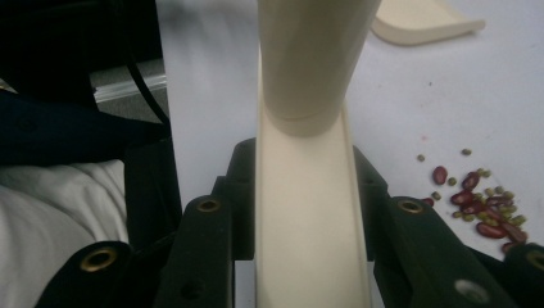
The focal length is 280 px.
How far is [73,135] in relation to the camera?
27.7 centimetres

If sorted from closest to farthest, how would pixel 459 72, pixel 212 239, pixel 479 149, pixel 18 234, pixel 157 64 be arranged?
pixel 212 239 → pixel 18 234 → pixel 479 149 → pixel 459 72 → pixel 157 64

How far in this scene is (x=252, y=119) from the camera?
225 mm

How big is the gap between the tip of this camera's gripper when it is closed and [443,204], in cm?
12.5

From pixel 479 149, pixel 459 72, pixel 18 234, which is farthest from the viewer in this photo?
pixel 459 72

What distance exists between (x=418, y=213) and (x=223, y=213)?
4.8cm

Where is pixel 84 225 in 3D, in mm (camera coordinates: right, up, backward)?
(-146, -56, -215)

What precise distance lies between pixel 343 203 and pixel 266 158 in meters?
0.026

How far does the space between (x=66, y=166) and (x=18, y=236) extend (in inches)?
4.83

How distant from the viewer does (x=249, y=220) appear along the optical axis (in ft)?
0.255

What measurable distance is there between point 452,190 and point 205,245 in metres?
0.184

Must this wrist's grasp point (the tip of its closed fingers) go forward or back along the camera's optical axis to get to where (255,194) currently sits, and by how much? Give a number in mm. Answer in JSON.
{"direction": "back", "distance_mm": 34}

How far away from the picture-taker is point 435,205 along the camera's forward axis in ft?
0.587

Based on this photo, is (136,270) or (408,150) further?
(408,150)

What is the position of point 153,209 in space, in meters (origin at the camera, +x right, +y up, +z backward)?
(-0.098, -0.046, -0.230)

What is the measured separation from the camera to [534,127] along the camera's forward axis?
212 millimetres

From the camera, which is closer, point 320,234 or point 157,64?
point 320,234

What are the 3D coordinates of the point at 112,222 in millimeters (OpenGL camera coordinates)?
(-129, -56, -224)

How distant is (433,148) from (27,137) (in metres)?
0.337

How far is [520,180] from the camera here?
0.614ft

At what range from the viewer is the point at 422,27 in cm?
28.4

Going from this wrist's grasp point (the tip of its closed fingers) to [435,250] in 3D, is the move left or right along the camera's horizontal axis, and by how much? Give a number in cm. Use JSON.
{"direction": "right", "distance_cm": 2.5}

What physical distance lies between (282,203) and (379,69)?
0.219m

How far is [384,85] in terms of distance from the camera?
24.2 cm

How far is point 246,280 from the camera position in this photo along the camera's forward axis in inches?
6.22

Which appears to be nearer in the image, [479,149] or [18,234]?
[18,234]

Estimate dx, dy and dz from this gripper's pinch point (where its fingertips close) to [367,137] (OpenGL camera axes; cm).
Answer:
(6.4, 1.8, -9.9)
